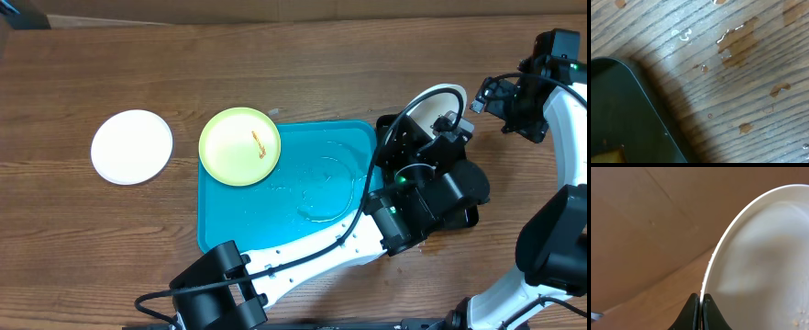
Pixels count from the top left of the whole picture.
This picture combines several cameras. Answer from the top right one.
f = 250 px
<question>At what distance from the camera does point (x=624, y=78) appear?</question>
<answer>22.3 cm.</answer>
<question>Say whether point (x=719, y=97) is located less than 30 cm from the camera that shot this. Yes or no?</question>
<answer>Yes.</answer>
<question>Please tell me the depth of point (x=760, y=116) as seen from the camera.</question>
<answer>22.4 cm.</answer>
